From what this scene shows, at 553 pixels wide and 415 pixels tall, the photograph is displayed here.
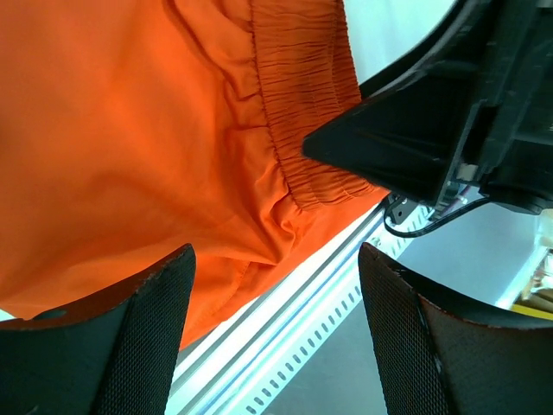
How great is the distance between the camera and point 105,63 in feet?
0.562

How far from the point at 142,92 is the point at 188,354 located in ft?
0.670

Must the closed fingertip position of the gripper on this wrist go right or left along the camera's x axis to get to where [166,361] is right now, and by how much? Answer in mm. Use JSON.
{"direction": "left", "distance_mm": 35}

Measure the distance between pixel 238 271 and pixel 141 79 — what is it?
0.440 ft

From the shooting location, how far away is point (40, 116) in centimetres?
16.0

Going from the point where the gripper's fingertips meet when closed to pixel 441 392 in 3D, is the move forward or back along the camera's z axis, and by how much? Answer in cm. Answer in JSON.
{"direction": "back", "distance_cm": 7.5}

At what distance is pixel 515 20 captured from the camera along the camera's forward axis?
0.130m

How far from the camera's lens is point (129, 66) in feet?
0.584

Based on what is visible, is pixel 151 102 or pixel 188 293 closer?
pixel 188 293

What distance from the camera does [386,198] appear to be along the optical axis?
1.192 feet

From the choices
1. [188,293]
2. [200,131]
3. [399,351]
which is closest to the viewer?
[399,351]

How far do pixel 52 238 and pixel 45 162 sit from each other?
3.9 cm

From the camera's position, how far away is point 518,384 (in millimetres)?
55

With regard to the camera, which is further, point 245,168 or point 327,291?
point 327,291

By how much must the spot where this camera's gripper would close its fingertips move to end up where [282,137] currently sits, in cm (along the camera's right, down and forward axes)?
(0.4, -6.2, 6.0)

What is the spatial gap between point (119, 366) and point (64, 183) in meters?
0.129

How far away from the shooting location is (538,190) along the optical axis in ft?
0.915

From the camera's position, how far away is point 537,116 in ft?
0.498

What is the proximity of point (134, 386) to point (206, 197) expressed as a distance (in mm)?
144

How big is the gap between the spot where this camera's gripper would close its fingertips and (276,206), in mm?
76

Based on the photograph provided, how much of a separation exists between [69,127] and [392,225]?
32.7cm

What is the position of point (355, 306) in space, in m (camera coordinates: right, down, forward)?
(0.091, 0.114, 0.395)

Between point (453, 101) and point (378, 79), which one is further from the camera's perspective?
point (378, 79)

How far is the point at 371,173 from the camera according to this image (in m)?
0.185

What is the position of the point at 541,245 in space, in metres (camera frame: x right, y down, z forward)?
(0.595, 0.083, 0.753)

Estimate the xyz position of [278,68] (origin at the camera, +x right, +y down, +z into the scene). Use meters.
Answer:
(0.000, -0.082, 0.197)

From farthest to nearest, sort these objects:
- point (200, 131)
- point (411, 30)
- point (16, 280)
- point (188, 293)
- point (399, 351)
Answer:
1. point (411, 30)
2. point (200, 131)
3. point (16, 280)
4. point (188, 293)
5. point (399, 351)
